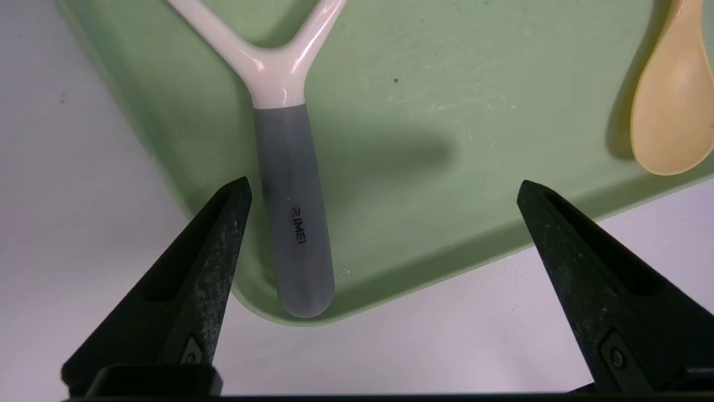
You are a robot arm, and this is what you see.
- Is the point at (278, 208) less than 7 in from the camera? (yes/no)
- Yes.
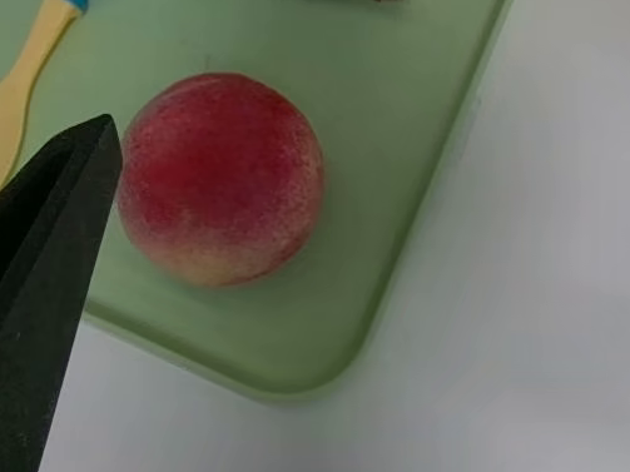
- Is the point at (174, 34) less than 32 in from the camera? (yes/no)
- Yes.
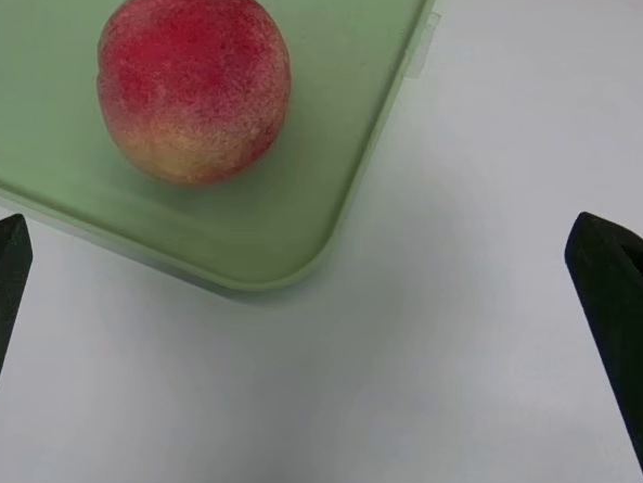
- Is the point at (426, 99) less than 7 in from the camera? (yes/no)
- No.
